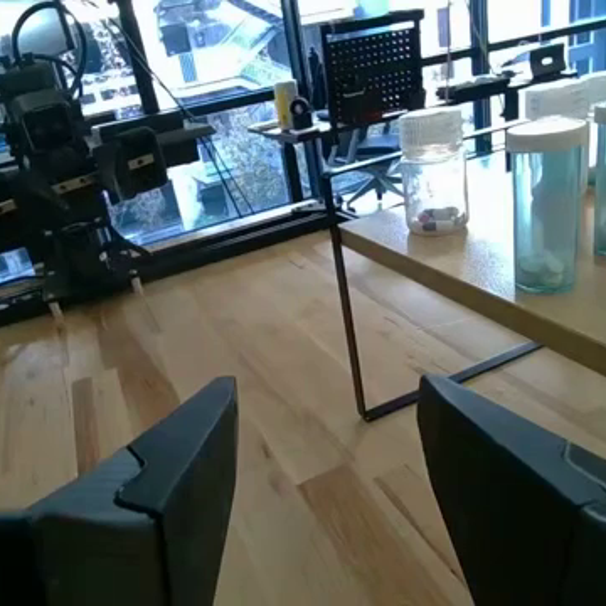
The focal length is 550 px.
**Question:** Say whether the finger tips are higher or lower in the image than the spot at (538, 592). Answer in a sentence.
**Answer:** The finger tips are higher in the image.

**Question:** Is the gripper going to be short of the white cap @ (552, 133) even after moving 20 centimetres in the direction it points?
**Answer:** no

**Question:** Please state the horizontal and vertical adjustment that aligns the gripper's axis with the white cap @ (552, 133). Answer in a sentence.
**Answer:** In the gripper's own frame, pointing the fingers straight at the white cap @ (552, 133) calls for a shift of 8.0 centimetres to the right and 4.5 centimetres up.

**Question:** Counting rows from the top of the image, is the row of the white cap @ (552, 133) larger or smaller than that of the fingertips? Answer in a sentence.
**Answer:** The row number is smaller for the white cap @ (552, 133).

